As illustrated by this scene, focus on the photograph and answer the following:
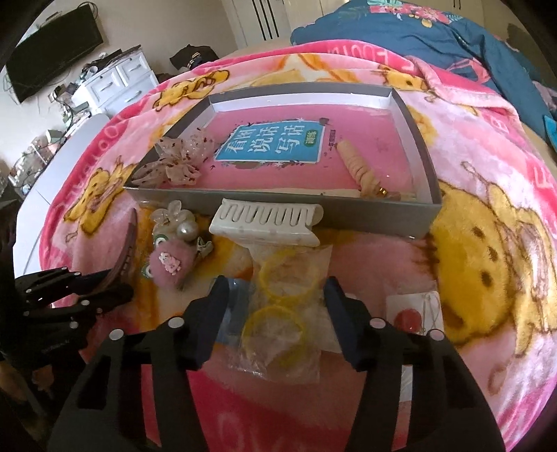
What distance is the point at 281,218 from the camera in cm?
13.2

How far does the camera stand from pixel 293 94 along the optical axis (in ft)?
0.919

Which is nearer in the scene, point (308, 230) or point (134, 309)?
point (308, 230)

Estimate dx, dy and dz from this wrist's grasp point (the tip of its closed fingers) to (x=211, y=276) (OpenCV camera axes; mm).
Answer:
(-51, 0, 27)

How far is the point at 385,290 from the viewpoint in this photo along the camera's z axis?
0.408 feet

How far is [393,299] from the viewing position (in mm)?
119

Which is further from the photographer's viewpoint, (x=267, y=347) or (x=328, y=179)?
(x=328, y=179)

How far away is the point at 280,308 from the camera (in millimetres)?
109

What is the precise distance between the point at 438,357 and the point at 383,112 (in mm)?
302

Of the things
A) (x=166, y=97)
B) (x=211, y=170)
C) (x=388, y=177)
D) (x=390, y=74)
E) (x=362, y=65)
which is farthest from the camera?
(x=166, y=97)

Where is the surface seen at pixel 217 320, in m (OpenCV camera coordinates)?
(-0.028, 0.044, 0.092)

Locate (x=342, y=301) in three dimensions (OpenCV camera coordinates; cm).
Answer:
(3.0, 3.4, 9.1)

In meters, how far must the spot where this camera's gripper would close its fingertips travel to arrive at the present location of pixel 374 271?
0.066

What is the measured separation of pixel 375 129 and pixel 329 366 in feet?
0.829

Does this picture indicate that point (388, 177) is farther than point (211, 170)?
No

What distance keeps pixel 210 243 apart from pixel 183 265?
0.101 feet

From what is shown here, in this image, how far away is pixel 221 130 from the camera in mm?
286

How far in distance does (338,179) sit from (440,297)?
0.133 meters

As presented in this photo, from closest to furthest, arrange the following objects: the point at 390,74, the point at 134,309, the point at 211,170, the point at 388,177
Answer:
the point at 134,309, the point at 388,177, the point at 211,170, the point at 390,74

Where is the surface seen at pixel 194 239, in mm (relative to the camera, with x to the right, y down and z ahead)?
(-69, 9, 172)

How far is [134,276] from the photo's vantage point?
0.170m

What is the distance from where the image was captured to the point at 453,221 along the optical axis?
13.7 cm

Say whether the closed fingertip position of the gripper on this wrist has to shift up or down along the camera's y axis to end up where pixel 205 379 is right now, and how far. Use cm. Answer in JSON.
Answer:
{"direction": "down", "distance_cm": 6.8}

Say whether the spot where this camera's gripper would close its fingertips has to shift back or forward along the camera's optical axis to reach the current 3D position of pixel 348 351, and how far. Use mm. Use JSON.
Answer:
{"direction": "back", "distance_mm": 58}

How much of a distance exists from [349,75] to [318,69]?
0.102 m

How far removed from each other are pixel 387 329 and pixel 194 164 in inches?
9.03

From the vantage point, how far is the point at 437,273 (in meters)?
0.120
